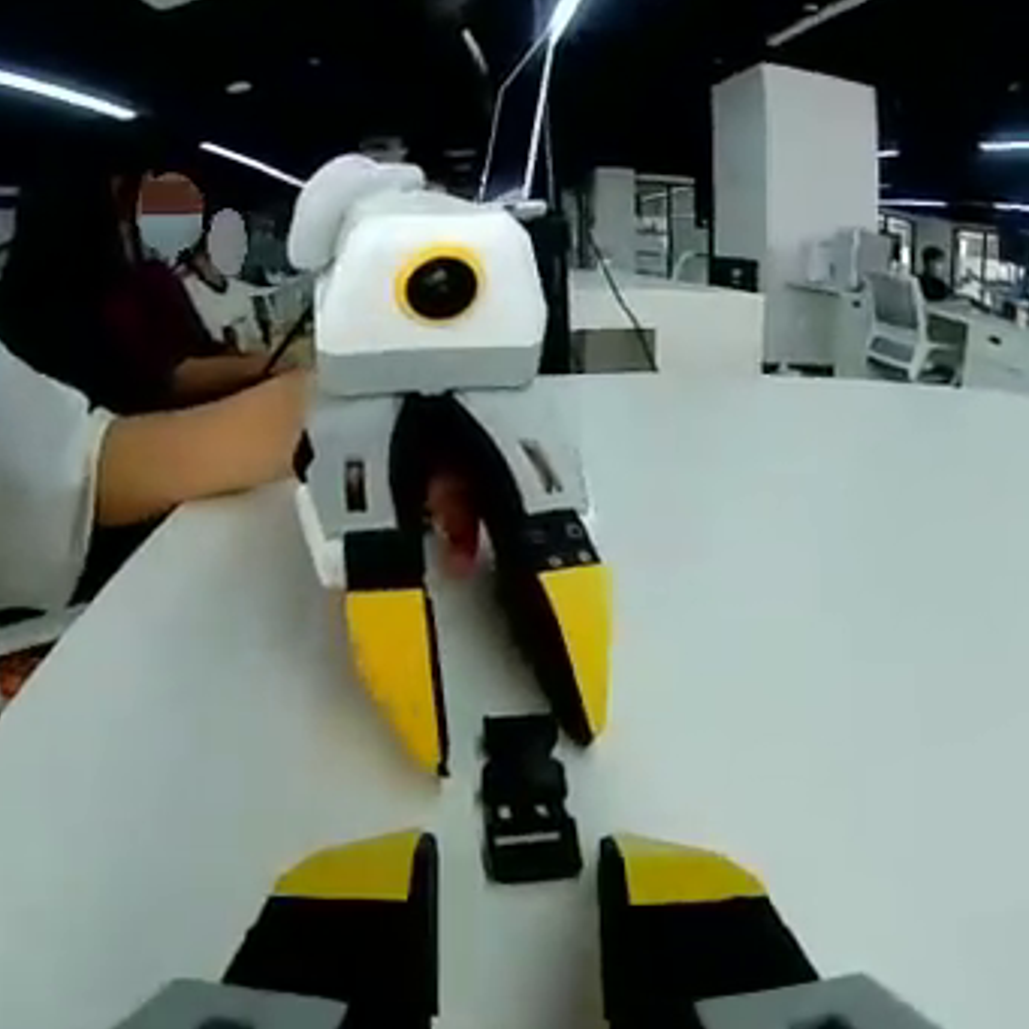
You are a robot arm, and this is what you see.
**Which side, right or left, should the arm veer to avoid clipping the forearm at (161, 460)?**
right

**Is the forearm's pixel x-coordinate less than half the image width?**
yes

